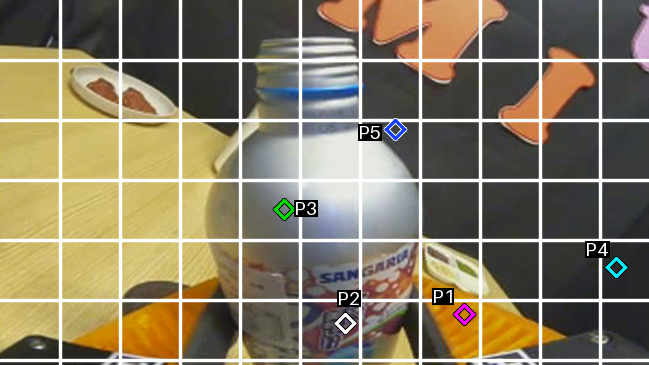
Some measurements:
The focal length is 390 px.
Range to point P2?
4.6 inches
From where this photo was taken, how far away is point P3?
4.0 inches
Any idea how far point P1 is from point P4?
45.2 inches
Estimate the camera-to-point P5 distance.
35.7 inches
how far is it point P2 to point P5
32.6 inches
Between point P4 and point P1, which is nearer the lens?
point P1
